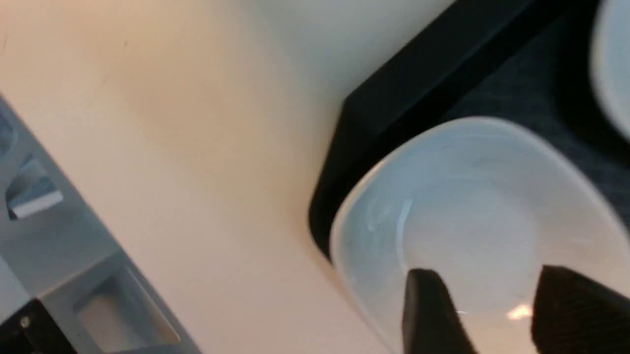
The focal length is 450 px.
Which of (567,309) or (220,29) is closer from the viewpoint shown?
(567,309)

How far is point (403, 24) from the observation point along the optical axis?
254 millimetres

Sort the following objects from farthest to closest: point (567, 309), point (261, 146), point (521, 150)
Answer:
point (261, 146)
point (521, 150)
point (567, 309)

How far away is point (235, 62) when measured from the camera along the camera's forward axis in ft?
0.896

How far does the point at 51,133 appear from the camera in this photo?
0.974 feet

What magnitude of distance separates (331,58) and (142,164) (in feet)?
0.446

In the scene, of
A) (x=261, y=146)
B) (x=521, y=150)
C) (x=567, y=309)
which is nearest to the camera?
(x=567, y=309)

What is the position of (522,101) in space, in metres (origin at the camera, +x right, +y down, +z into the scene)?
(0.106, -0.045, 0.239)

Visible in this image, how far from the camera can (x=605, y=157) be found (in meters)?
0.230

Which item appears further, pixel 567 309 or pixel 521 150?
pixel 521 150

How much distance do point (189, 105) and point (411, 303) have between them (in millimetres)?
225

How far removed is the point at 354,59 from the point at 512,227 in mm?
128

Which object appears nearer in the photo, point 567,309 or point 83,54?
point 567,309

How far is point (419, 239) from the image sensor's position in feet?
0.811

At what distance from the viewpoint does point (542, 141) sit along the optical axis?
0.775 ft

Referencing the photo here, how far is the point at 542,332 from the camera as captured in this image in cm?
10.5

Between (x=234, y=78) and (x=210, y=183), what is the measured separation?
6.6 centimetres

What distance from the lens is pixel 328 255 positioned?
255 millimetres

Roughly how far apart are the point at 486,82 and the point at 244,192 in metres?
0.152

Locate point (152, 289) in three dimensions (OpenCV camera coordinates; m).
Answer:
(-0.109, 0.066, 0.285)

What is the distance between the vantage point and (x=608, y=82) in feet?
0.751

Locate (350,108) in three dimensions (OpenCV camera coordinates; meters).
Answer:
(0.014, -0.041, 0.237)

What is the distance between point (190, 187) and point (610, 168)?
235 mm
